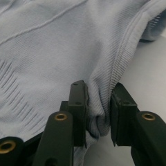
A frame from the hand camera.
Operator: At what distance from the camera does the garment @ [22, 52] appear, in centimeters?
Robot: Approximately 16.9 cm
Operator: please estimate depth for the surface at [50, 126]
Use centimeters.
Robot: Approximately 6.3 cm
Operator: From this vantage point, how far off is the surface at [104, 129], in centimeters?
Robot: Approximately 9.4 cm
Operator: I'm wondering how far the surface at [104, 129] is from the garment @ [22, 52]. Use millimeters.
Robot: Approximately 128 mm
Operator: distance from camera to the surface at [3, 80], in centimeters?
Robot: Approximately 16.0 cm
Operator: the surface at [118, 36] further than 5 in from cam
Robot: No
